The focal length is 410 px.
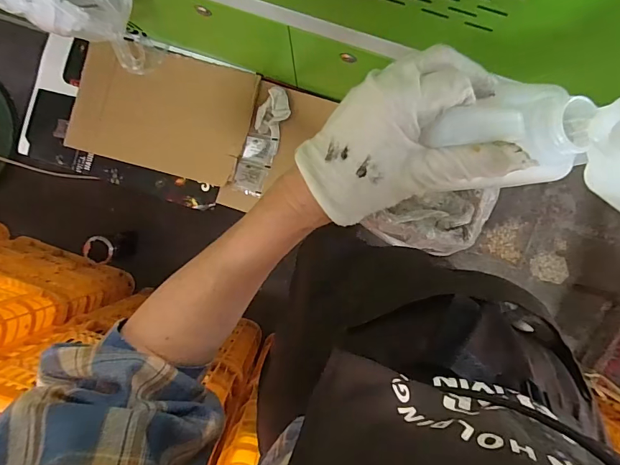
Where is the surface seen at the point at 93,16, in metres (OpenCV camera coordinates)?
(-0.310, -0.310, 0.570)

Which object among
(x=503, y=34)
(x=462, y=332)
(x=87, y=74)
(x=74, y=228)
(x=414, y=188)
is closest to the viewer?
(x=414, y=188)

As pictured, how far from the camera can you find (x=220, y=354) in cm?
100.9

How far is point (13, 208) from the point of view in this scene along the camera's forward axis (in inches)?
54.64

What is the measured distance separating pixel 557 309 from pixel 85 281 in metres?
1.46

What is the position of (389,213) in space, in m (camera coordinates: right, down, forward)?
(0.212, -0.054, 1.096)

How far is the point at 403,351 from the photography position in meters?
0.34

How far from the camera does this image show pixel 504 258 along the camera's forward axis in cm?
134.3

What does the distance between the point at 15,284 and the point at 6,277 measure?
41mm

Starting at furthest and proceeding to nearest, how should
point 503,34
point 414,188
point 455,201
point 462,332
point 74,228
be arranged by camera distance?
point 74,228 → point 455,201 → point 503,34 → point 462,332 → point 414,188

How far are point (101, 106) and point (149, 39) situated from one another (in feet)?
0.62

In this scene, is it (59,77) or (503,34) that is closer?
(503,34)

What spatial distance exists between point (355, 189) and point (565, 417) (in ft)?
0.88

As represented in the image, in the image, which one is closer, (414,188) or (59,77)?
(414,188)

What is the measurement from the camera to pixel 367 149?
0.23 meters

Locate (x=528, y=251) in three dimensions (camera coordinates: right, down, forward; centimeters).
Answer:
(71.4, 5.9, 134.3)

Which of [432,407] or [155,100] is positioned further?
[155,100]

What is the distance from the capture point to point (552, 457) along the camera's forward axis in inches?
8.08

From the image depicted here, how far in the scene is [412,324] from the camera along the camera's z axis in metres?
0.36

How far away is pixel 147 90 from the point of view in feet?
3.00

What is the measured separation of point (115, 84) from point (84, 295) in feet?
1.82

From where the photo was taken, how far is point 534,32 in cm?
37.7

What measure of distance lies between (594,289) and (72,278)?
155.6 cm
